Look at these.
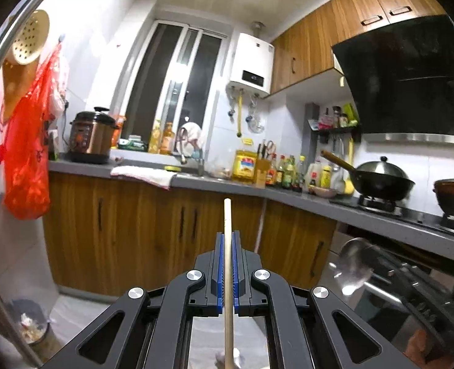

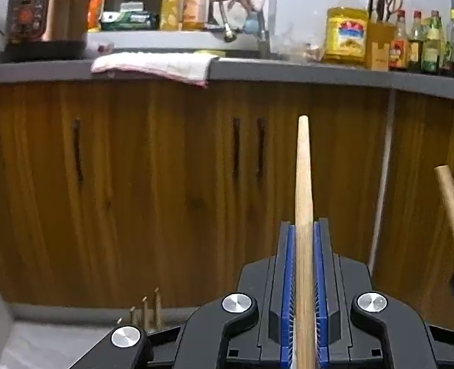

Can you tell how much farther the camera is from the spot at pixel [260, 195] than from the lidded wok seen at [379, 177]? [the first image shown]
403 millimetres
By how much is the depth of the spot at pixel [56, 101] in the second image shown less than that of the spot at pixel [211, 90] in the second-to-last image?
774 millimetres
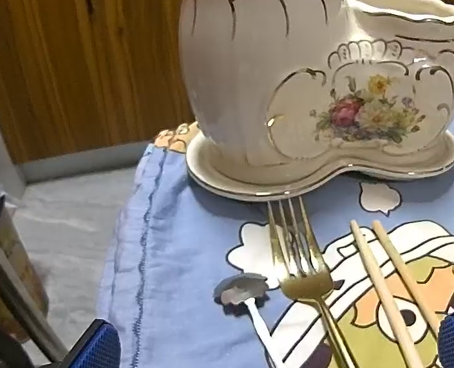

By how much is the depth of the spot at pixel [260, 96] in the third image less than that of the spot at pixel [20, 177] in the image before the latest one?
665 millimetres
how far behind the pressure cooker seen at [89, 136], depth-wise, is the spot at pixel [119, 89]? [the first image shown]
410 millimetres
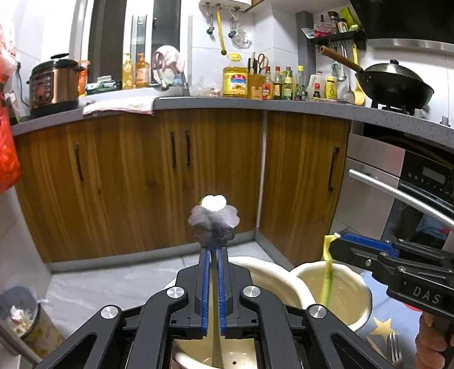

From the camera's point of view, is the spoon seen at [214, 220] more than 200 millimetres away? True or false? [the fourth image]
False
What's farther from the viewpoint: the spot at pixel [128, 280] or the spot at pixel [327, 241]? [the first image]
The spot at pixel [128, 280]
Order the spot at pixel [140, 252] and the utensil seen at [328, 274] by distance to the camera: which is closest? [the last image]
The utensil seen at [328, 274]
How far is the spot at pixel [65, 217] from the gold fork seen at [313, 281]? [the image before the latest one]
1012 millimetres
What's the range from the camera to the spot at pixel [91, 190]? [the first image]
703 millimetres
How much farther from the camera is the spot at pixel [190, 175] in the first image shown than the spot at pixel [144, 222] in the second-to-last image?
797 millimetres
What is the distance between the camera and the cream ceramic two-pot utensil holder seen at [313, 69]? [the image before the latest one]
182 millimetres
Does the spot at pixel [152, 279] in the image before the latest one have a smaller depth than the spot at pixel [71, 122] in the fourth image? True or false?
True
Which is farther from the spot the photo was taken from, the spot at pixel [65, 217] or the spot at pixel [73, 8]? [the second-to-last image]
The spot at pixel [65, 217]
